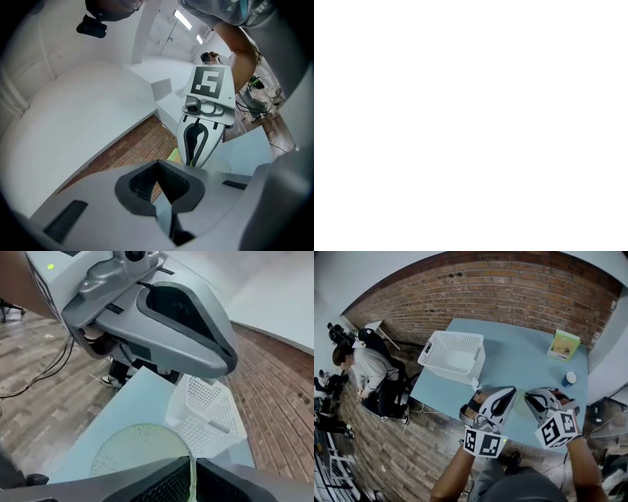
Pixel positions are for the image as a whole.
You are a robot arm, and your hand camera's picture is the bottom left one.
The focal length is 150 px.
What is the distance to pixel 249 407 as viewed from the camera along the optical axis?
38.09 inches

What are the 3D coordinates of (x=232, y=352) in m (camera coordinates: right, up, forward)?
(0.055, 0.019, 0.101)

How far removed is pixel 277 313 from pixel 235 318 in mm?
1405

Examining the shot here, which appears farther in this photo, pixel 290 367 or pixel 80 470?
pixel 290 367

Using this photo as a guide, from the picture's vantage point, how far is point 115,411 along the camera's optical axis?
1.796ft

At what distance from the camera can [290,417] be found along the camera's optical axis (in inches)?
22.54

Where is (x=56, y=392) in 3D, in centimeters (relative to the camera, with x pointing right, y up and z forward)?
(-95.1, -14.0, 132.5)

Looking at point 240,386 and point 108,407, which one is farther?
point 240,386

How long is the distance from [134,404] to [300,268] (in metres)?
2.067

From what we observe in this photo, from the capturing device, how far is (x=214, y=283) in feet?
12.435

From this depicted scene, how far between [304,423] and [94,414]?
1578 mm

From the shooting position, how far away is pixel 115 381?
5.708 feet

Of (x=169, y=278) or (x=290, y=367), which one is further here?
(x=290, y=367)

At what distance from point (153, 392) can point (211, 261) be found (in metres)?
4.642

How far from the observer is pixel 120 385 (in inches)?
68.45

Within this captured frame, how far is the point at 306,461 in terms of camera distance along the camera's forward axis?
0.367 metres

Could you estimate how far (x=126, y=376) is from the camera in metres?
1.712

